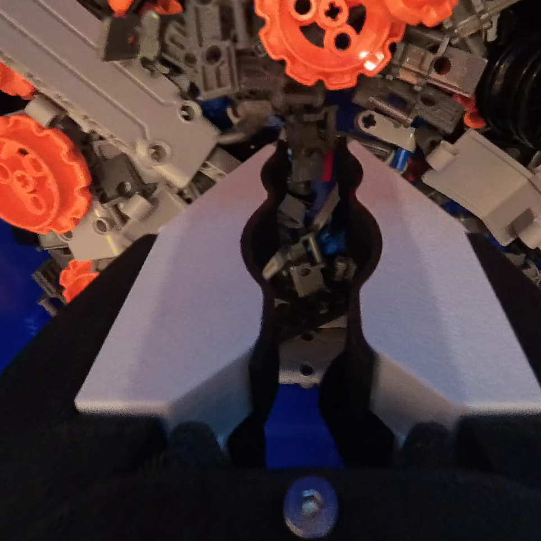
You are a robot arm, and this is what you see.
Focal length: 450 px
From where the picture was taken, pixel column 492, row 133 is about 0.141 m away.
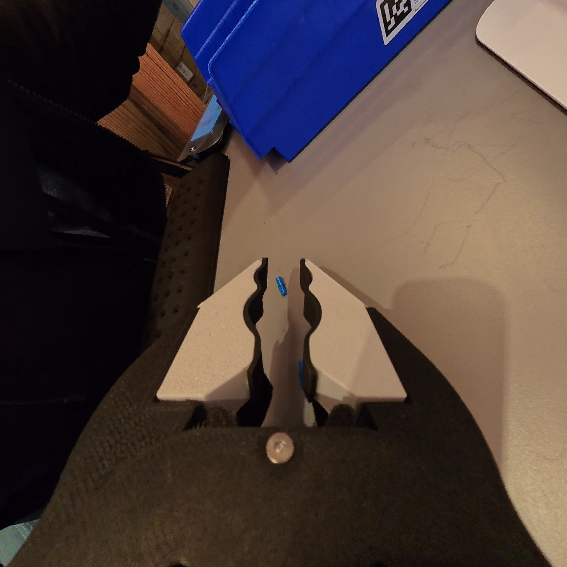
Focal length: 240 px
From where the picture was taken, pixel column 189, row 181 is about 0.325 m away.
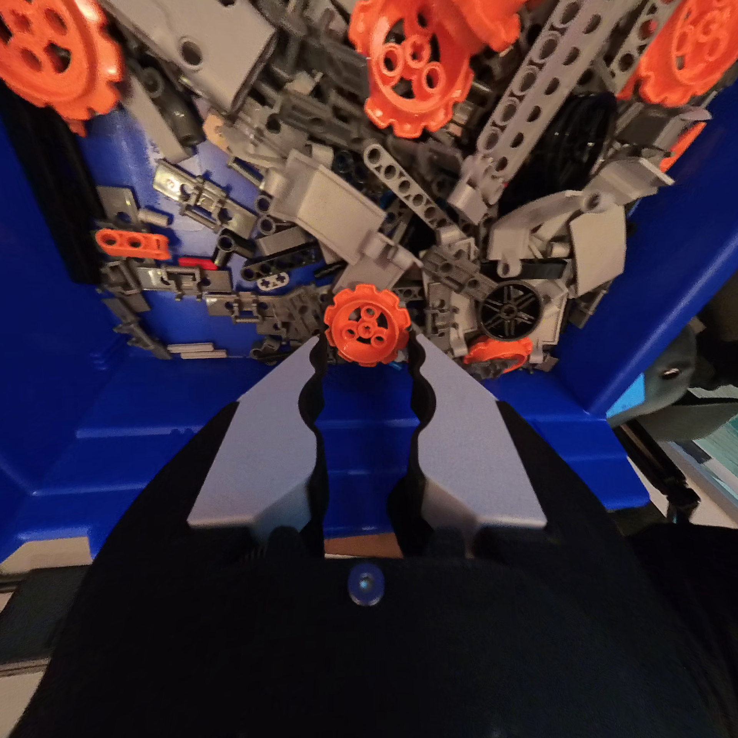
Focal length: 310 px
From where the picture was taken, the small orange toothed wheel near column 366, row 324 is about 0.141 m away.
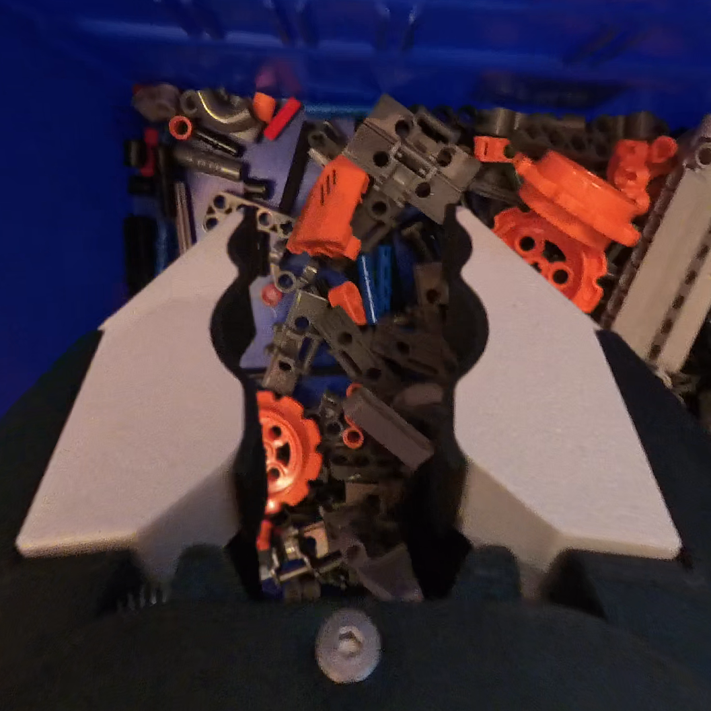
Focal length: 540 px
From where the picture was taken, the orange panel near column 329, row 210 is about 0.157 m away.
